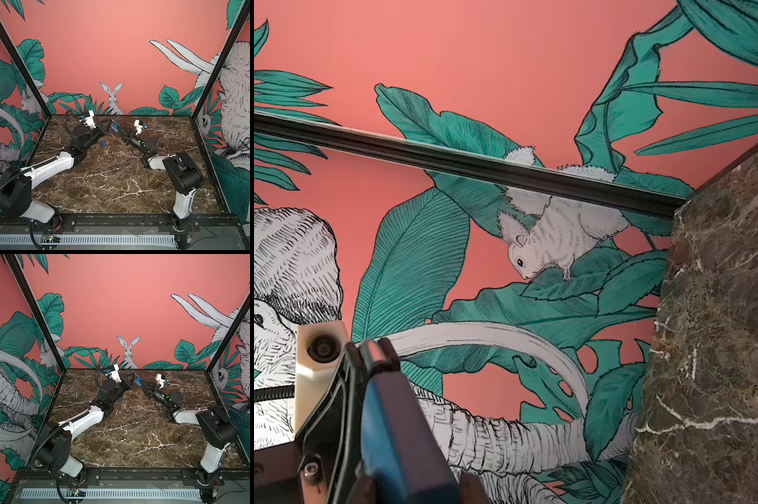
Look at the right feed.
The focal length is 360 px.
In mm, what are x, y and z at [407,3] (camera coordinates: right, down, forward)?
(-127, -290, 465)

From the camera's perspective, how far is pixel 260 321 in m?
0.650

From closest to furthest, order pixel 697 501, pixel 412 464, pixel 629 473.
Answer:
pixel 412 464, pixel 697 501, pixel 629 473

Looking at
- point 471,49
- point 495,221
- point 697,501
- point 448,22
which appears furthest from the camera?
point 495,221

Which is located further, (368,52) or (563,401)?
(563,401)

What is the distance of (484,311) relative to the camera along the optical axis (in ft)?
2.315

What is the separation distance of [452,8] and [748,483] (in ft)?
1.836

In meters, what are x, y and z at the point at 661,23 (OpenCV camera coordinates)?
(0.150, -0.218, 0.451)

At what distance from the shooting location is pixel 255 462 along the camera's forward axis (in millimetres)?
144

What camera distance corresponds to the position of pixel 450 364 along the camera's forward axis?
673 millimetres

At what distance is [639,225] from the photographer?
77.6 centimetres

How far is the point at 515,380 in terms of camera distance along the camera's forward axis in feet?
2.230

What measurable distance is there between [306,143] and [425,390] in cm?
57.2

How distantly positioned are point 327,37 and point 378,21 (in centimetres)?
10.4

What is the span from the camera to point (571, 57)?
50.5 centimetres

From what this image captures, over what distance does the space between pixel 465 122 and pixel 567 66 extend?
0.207 meters

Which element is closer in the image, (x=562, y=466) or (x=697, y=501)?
(x=697, y=501)

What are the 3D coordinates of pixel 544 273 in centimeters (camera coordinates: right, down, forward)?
(6.5, 4.1, 73.6)

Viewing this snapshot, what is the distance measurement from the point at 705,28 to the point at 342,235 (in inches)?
24.36

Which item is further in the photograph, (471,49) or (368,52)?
(368,52)

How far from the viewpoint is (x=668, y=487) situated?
1.623 feet

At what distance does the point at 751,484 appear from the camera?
0.383 m

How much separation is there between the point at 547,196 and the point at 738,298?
374 millimetres
